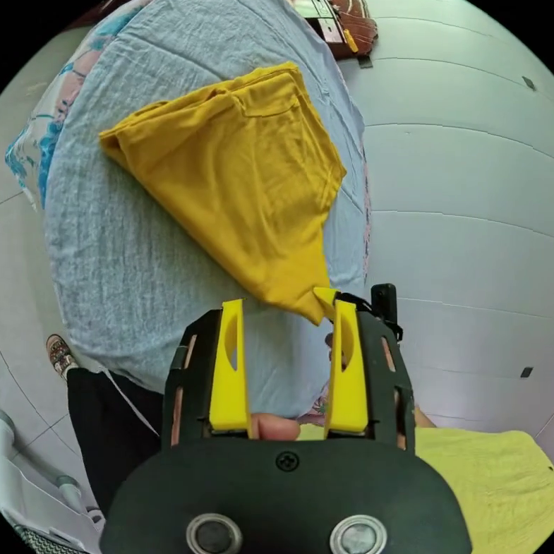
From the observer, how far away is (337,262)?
1.725 feet

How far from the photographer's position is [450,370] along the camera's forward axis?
109.6 centimetres

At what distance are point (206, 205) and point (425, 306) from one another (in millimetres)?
1469

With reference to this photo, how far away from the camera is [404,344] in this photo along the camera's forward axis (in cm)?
127.5

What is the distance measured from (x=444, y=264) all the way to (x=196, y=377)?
1.44 metres

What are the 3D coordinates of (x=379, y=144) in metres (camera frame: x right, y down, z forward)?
(0.614, -0.852, 1.009)

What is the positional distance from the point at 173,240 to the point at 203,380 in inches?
4.58

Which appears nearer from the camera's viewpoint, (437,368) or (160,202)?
(160,202)

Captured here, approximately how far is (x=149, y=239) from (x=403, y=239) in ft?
4.40

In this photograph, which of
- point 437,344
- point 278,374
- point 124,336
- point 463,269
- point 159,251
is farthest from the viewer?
point 437,344

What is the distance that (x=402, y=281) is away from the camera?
118.0cm

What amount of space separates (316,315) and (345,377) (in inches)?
7.59

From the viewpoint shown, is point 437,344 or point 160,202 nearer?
point 160,202

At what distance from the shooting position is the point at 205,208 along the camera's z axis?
0.516 feet

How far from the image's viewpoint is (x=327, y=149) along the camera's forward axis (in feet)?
1.25

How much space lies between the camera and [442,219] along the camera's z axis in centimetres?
94.3

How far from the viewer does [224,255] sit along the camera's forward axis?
176 mm

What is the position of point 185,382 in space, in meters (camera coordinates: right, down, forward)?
(-0.038, 0.041, 0.068)

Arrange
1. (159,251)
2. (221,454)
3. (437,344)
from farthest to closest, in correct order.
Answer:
(437,344), (159,251), (221,454)

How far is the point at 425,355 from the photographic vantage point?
1195 mm

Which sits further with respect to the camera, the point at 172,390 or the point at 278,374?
the point at 278,374

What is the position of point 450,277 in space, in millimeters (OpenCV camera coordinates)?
(1113, -39, 992)

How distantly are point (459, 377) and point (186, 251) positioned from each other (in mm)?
1976
